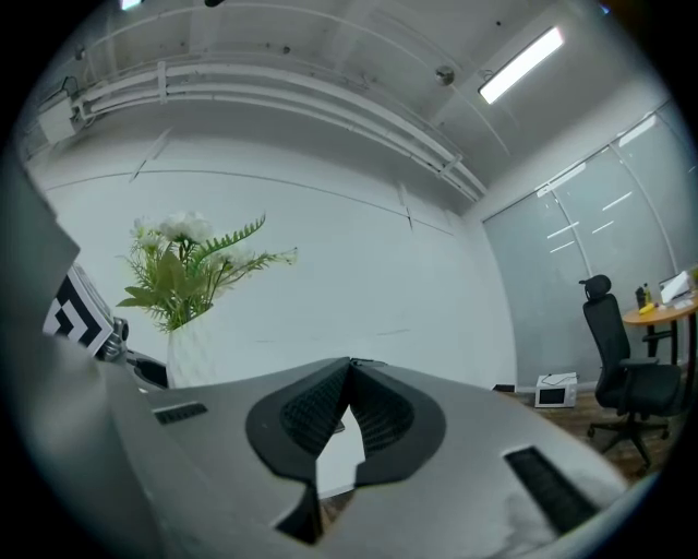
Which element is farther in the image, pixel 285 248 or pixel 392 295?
pixel 392 295

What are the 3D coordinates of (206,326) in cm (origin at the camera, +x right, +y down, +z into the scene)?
(-78.5, 27.4, 71.8)

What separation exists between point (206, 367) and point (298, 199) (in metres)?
1.308

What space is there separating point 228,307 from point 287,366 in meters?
0.473

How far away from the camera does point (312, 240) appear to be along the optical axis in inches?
46.20

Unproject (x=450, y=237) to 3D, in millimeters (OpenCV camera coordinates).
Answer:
(1469, -575, 2141)

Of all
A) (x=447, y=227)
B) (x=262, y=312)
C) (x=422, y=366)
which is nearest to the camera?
(x=262, y=312)

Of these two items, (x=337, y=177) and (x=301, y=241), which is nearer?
(x=301, y=241)

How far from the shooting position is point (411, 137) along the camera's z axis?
1483mm

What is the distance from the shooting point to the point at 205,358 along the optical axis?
661 mm

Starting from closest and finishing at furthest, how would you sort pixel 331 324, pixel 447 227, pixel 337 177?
pixel 331 324 → pixel 337 177 → pixel 447 227

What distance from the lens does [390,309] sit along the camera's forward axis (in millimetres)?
1268

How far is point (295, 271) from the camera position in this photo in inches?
41.15

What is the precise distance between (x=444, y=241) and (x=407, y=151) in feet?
4.030

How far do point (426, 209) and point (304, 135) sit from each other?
185.1 centimetres

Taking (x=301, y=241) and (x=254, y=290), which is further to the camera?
(x=301, y=241)

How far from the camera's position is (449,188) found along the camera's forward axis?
279.1 centimetres

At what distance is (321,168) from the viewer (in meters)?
1.473

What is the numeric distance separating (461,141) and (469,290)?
2.386m

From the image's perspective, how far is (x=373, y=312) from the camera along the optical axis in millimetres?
1191

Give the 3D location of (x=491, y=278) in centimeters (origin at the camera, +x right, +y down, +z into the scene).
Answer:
(212.7, 2.8, 203.1)

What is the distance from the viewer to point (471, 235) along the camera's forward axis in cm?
237.3

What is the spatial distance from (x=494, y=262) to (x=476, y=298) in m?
0.678
